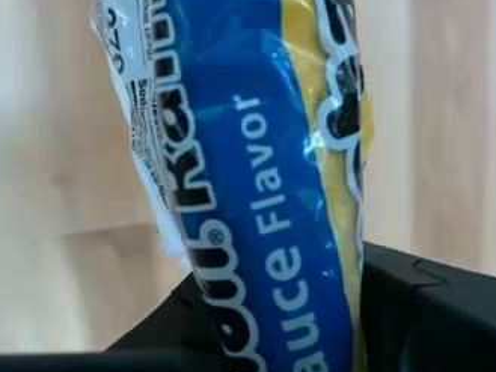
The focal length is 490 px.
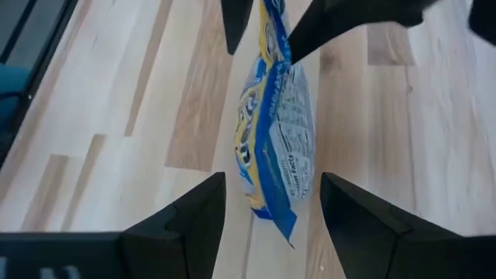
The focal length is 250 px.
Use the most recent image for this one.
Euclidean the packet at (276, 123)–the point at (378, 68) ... 15.6 centimetres.
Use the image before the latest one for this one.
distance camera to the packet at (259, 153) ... 5.7 centimetres.
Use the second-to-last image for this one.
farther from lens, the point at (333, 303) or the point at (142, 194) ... The point at (142, 194).
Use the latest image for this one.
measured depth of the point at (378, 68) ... 23.1 centimetres.
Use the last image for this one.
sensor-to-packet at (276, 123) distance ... 13.1 centimetres.
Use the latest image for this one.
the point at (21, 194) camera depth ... 24.7 centimetres.
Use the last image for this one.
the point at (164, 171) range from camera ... 23.1 centimetres.
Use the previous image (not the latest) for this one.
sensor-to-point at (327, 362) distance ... 6.3 centimetres.
